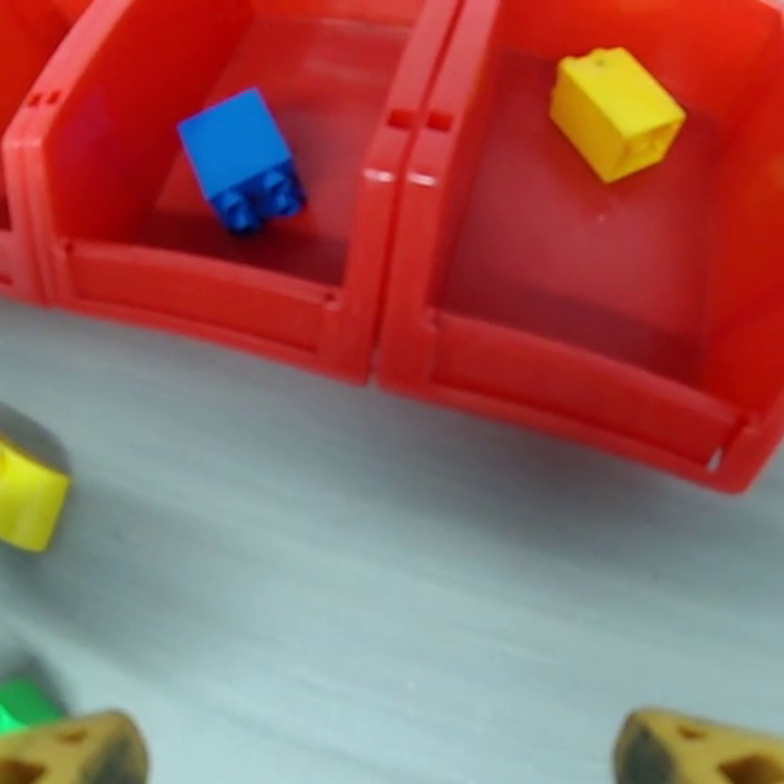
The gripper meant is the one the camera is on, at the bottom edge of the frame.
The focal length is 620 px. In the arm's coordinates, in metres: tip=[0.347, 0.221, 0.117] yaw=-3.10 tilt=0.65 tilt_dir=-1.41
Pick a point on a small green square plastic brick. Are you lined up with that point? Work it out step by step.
Small green square plastic brick: pixel (16, 705)
Going straight down, the gripper lands at: (423, 650)
Offset right in the image ≈ -0.150 m
Offset up in the image ≈ -0.032 m
Image right, in the arm's axes = (cos(yaw), sin(yaw)) = (cos(-3.10), sin(-3.10)) = (-0.999, -0.042)
Image up, in the arm's axes = (-sin(yaw), cos(yaw)) = (0.042, -0.999)
Move = offset right × image right + offset up × image up = -0.150 × (-0.999, -0.042) + (-0.032) × (0.042, -0.999) = (0.149, 0.038) m
New position = tip + move = (0.347, 0.221) + (0.149, 0.038) = (0.496, 0.259) m
Distance to move = √(0.149² + 0.038²) = 0.154 m
Lined up (within 0.02 m)? 0.154 ≥ 0.02, so no
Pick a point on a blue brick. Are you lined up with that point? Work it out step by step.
Blue brick: pixel (236, 147)
Going straight down, the gripper lands at: (423, 650)
Offset right in the image ≈ -0.058 m
Offset up in the image ≈ 0.164 m
Image right, in the arm's axes = (cos(yaw), sin(yaw)) = (cos(-3.10), sin(-3.10)) = (-0.999, -0.042)
Image up, in the arm's axes = (-sin(yaw), cos(yaw)) = (0.042, -0.999)
Move = offset right × image right + offset up × image up = -0.058 × (-0.999, -0.042) + 0.164 × (0.042, -0.999) = (0.065, -0.161) m
New position = tip + move = (0.347, 0.221) + (0.065, -0.161) = (0.412, 0.060) m
Distance to move = √(0.065² + (-0.161)²) = 0.174 m
Lined up (within 0.02 m)? 0.174 ≥ 0.02, so no
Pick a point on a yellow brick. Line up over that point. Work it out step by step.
Yellow brick: pixel (617, 116)
Going straight down, the gripper lands at: (423, 650)
Offset right in the image ≈ 0.073 m
Offset up in the image ≈ 0.174 m
Image right, in the arm's axes = (cos(yaw), sin(yaw)) = (cos(-3.10), sin(-3.10)) = (-0.999, -0.042)
Image up, in the arm's axes = (-sin(yaw), cos(yaw)) = (0.042, -0.999)
Move = offset right × image right + offset up × image up = 0.073 × (-0.999, -0.042) + 0.174 × (0.042, -0.999) = (-0.066, -0.177) m
New position = tip + move = (0.347, 0.221) + (-0.066, -0.177) = (0.281, 0.044) m
Distance to move = √((-0.066)² + (-0.177)²) = 0.189 m
Lined up to begin with (within 0.02 m)? 0.189 ≥ 0.02, so no
